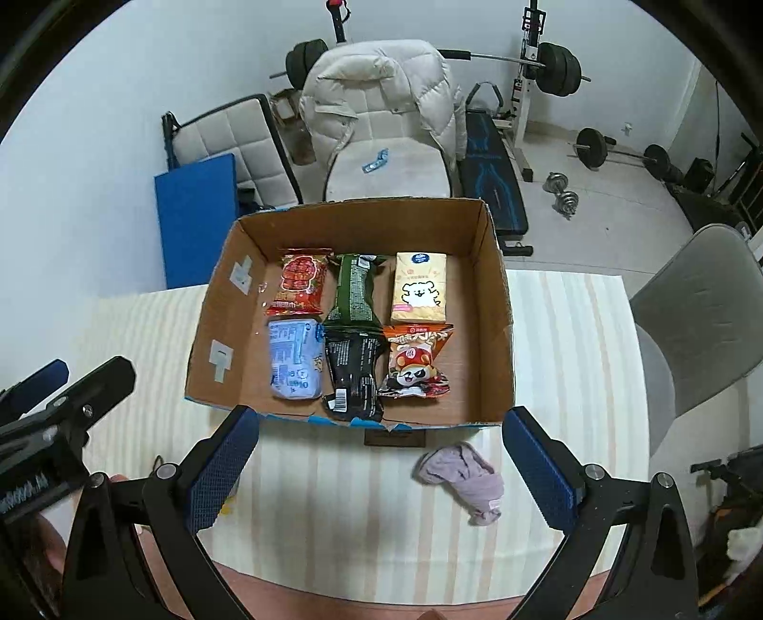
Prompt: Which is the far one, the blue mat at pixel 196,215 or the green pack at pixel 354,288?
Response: The blue mat

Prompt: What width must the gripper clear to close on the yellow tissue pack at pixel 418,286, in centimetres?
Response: Approx. 6 cm

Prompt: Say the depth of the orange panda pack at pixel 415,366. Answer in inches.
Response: Approx. 12 in

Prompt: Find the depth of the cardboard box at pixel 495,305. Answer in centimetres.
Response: Approx. 28 cm

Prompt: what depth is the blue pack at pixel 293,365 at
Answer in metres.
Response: Approx. 0.31 m

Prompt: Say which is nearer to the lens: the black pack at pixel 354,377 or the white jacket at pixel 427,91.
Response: The black pack

